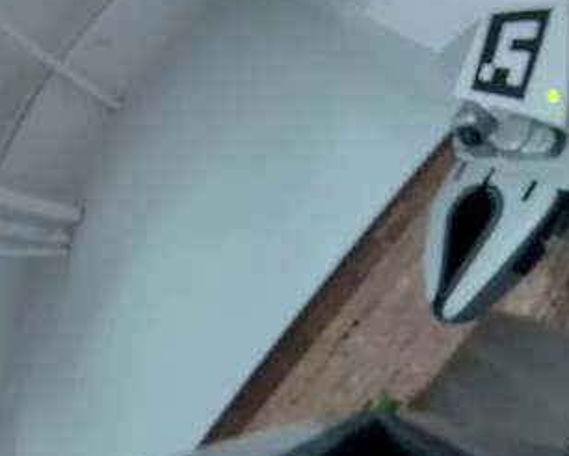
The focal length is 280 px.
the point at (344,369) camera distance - 112.2 cm
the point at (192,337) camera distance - 123.0 cm
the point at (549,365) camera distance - 41.6 cm
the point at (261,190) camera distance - 124.6 cm
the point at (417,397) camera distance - 97.8 cm
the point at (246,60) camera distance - 145.3 cm
